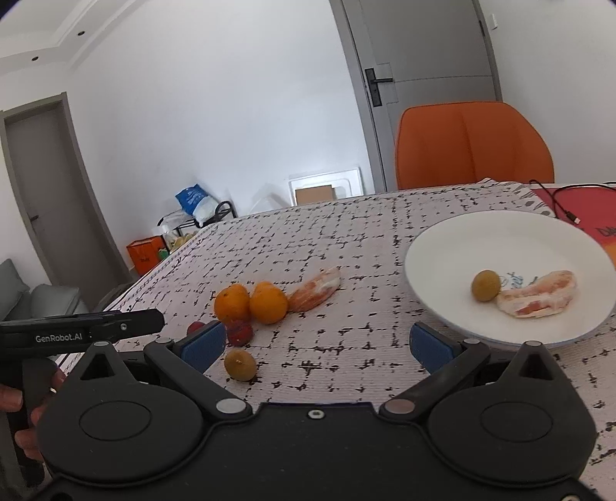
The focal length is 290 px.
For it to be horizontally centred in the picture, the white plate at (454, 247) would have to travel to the left.
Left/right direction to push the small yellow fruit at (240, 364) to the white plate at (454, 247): right.
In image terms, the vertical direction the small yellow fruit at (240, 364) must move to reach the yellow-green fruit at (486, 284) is up.
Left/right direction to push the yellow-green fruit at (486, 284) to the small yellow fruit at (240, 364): left.
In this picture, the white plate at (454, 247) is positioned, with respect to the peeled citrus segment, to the right.
